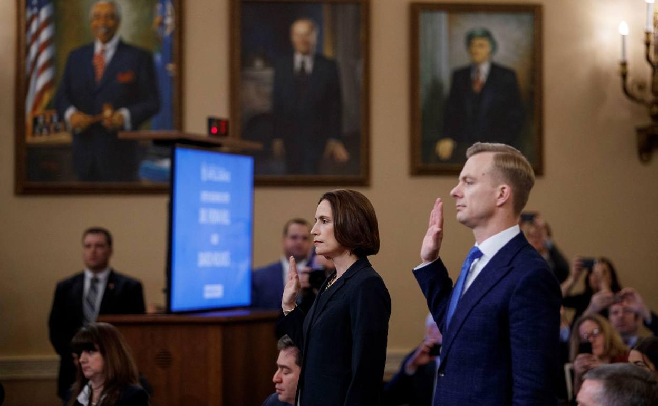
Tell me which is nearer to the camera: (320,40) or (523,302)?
(523,302)

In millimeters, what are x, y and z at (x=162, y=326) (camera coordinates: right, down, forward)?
(-956, 707, 5086)

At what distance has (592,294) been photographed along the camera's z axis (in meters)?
7.15

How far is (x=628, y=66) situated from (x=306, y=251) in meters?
3.45

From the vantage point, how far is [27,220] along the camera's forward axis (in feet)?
24.1

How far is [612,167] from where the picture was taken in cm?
792

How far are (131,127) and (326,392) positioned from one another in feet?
16.0

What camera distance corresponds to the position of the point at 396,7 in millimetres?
7723

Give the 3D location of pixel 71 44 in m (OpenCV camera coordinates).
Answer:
(-2.17, -1.34, 7.45)

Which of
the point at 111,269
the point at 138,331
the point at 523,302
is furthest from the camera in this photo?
the point at 111,269

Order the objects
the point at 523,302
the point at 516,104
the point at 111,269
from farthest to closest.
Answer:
1. the point at 516,104
2. the point at 111,269
3. the point at 523,302

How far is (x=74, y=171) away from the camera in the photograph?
7383 millimetres

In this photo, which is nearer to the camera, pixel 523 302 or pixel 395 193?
pixel 523 302

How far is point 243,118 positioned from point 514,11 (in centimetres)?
257

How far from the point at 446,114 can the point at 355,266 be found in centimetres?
472

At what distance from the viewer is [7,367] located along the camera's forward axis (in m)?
7.21

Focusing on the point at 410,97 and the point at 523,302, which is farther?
the point at 410,97

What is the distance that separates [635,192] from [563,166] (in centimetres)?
70

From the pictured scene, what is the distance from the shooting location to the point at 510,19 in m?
7.83

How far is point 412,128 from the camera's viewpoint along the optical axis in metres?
7.68

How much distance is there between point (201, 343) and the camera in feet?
16.5

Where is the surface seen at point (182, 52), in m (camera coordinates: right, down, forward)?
(-1.25, -1.28, 7.54)

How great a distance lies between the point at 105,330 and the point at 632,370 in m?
2.70
